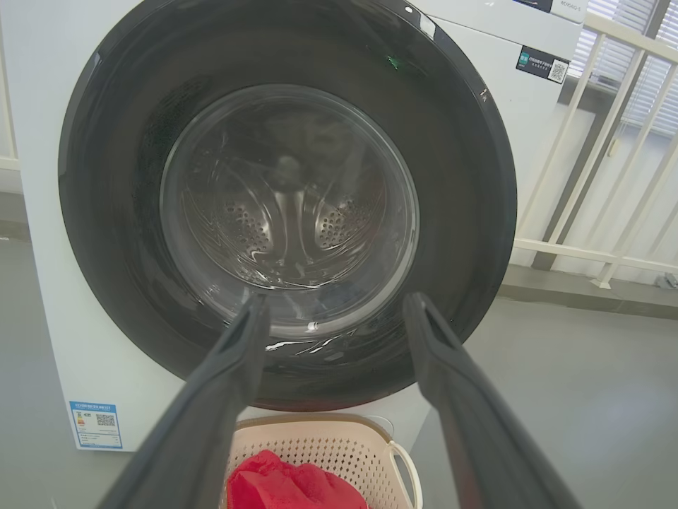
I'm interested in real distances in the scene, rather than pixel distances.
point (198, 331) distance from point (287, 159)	10.1 in.
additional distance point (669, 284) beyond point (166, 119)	52.7 in.
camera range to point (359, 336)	19.9 in.
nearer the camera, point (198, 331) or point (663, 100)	Point (198, 331).
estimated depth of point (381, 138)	16.7 in.
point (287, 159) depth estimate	17.6 in.
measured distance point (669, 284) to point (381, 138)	83.2 in.
